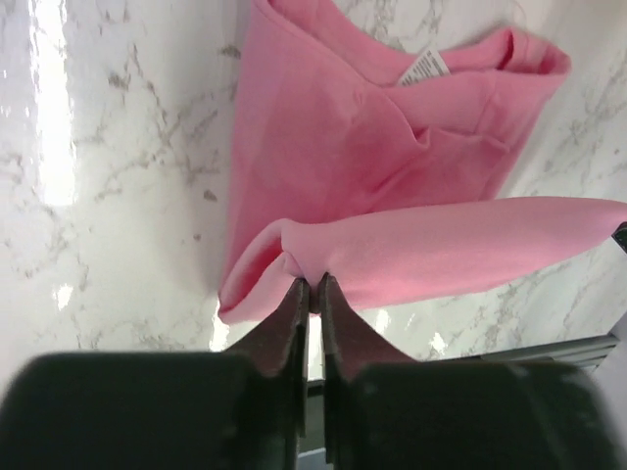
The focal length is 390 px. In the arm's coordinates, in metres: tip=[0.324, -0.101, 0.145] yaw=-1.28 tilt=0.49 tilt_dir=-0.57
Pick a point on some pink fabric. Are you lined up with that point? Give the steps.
Pink fabric: at (431, 250)
Going straight down, the gripper lands at: (243, 168)
Gap right in the picture ≈ 0.064 m
Gap up in the picture ≈ -0.009 m
Picture right, in the arm's axes = (cos(yaw), sin(yaw)) = (cos(-1.28), sin(-1.28)) = (0.287, -0.958)
Picture up, in the arm's axes = (-sin(yaw), cos(yaw)) = (0.958, 0.287)
Move = gap right × picture right + gap up × picture up = 0.064 × (0.287, -0.958) + (-0.009) × (0.958, 0.287) = (0.010, -0.064) m
Goal = tip + move = (0.324, -0.101) + (0.010, -0.064) = (0.334, -0.165) m
Length of the move = √(0.010² + (-0.064)²) = 0.065 m
Lined up (within 0.02 m)? 0.065 ≥ 0.02, so no
